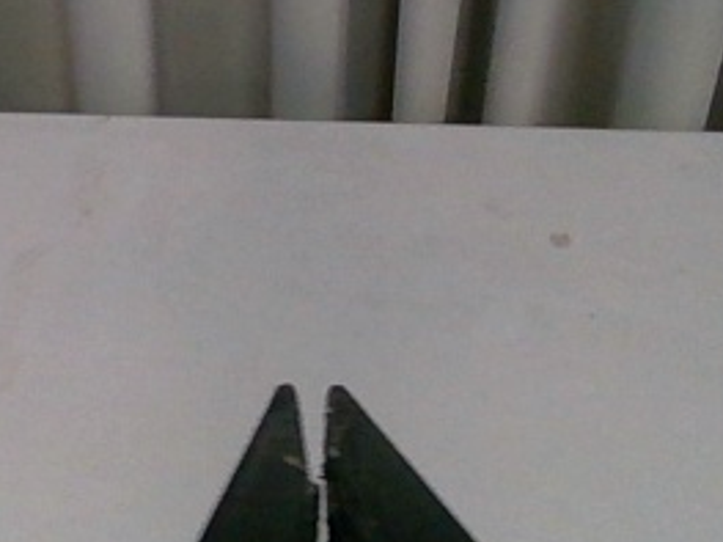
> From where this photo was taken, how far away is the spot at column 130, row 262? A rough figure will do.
Approx. 43 cm
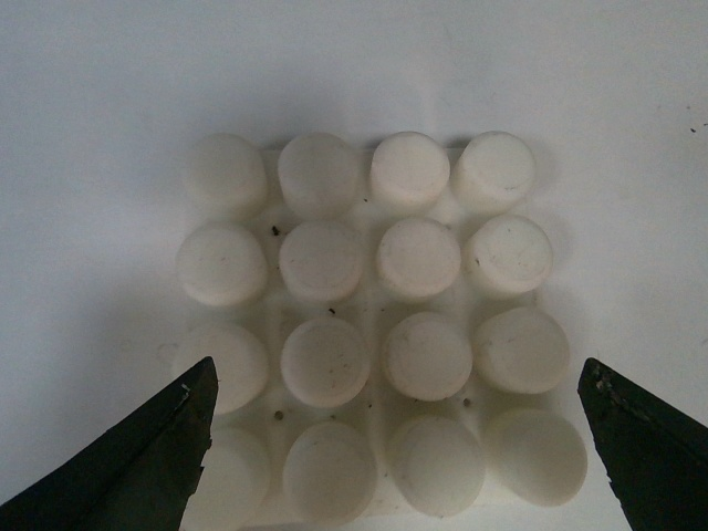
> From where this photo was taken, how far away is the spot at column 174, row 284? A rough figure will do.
Approx. 16 cm
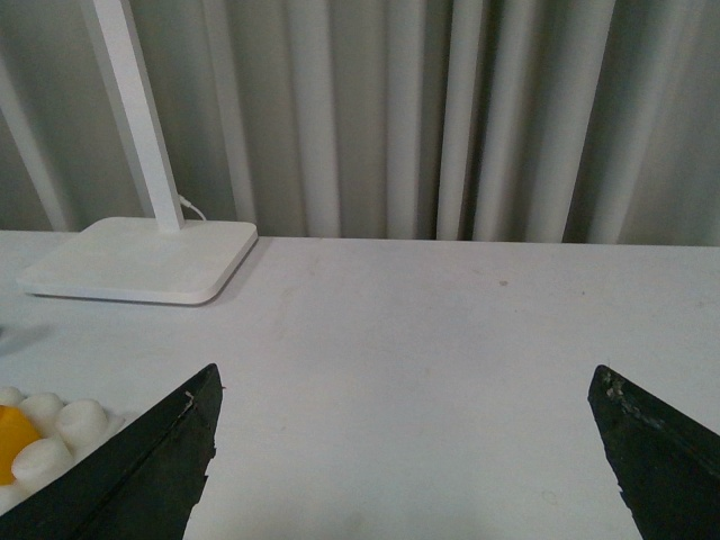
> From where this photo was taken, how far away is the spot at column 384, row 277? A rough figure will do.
Approx. 46 cm
